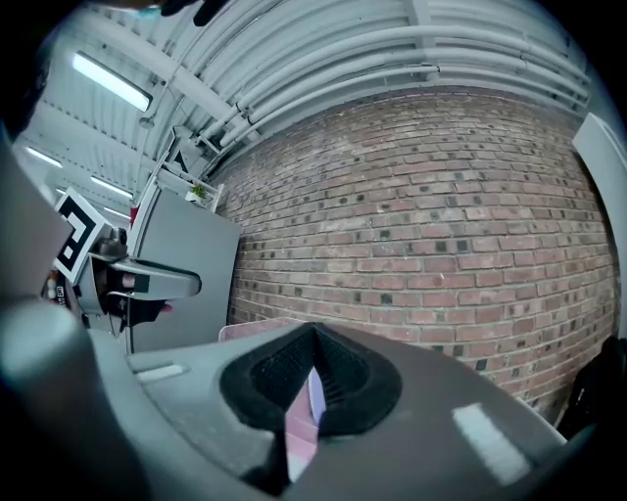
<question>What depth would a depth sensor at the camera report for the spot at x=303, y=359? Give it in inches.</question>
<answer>3.5 in</answer>
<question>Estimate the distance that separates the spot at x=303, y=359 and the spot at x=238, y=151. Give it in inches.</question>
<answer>85.2 in</answer>
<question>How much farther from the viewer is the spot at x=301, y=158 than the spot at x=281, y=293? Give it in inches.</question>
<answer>7.5 in</answer>
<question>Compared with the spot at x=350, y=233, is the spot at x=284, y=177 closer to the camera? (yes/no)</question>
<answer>no</answer>
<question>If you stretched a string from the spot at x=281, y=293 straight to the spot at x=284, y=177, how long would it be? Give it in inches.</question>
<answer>28.0 in</answer>
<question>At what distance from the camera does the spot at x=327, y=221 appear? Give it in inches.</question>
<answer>25.8 in</answer>
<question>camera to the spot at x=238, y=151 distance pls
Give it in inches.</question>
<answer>60.3 in</answer>
